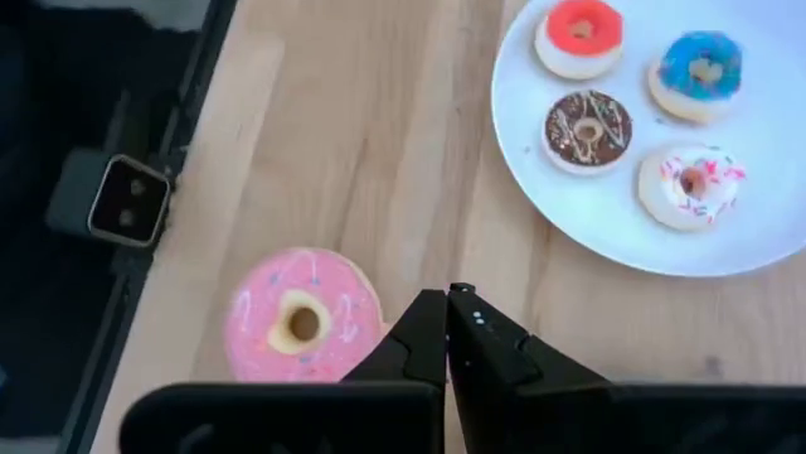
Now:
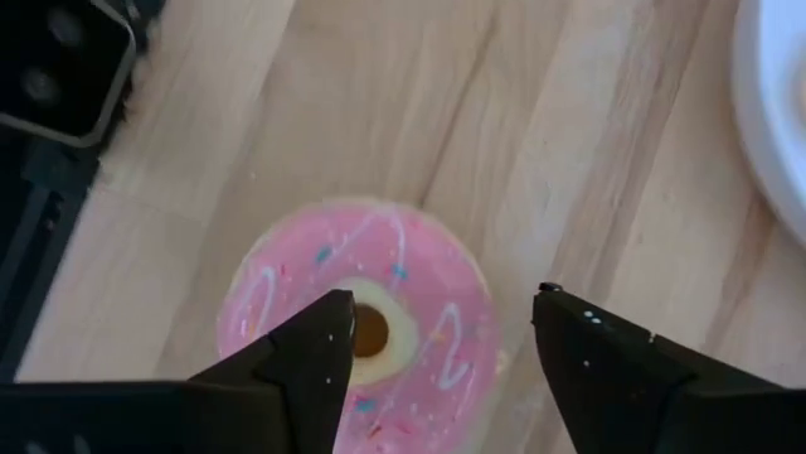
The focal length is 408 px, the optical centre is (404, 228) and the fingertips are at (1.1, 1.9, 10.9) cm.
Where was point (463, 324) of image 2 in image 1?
[351, 305]
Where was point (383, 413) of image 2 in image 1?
[315, 361]
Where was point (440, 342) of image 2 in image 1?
[340, 316]
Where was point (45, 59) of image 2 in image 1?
[128, 203]
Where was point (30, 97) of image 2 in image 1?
[120, 222]
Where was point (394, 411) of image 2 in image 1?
[321, 359]
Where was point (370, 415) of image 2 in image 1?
[308, 364]
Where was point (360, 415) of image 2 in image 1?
[302, 365]
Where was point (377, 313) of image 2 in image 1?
[307, 308]
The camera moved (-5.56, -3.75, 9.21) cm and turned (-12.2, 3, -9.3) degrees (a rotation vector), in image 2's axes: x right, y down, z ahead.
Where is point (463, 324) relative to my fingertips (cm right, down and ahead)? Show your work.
In image 1: (351, 305)
Lens distortion: small
Without the rotation = (351, 305) rotated by (12.2, -3, 9.3) degrees = (325, 207)
Parallax in x = 325 - 463 = -138 px
Pixels from centre = 325 - 404 = -79 px
Depth = (focal length * move right - pixels from centre * move ahead) / parallax = (408 * (-5.56) - (-79) * 9.21) / (-138) = (-2268.48 - (-727.59)) / (-138) = -1540.89 / (-138) = 11.2 cm
Right of the camera = (x - centre x) * depth / focal length = (463 - 404) * 11.2 / 408 = 1.6 cm
Down from the camera = (y - centre y) * depth / focal length = (324 - 228) * 11.2 / 408 = 2.6 cm
From the fingertips = (right, down, depth) - fingertips = (1.6, 2.6, 11.2) - (1.1, 1.9, 10.9) = (0.5, 0.7, 0.3) cm
Would the fingertips close on that exact spot? yes
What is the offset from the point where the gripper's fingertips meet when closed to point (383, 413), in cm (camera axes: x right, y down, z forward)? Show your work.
In image 1: (315, 361)
Lens distortion: small
Without the rotation = (315, 361) rotated by (12.2, -3, 9.3) degrees = (284, 254)
Parallax in y = 254 - 413 = -159 px
Pixels from centre = 254 - 228 = 26 px
Depth = (focal length * move down - pixels from centre * move ahead) / parallax = (408 * (-3.75) - 26 * 9.21) / (-159) = (-1530 - 239.46) / (-159) = -1769.46 / (-159) = 11.1 cm
Right of the camera = (x - centre x) * depth / focal length = (383 - 404) * 11.1 / 408 = -0.6 cm
Down from the camera = (y - centre y) * depth / focal length = (413 - 228) * 11.1 / 408 = 5.0 cm
From the fingertips = (right, down, depth) - fingertips = (-0.6, 5.0, 11.1) - (1.1, 1.9, 10.9) = (-1.7, 3.1, 0.2) cm
Would the fingertips close on that exact spot? no
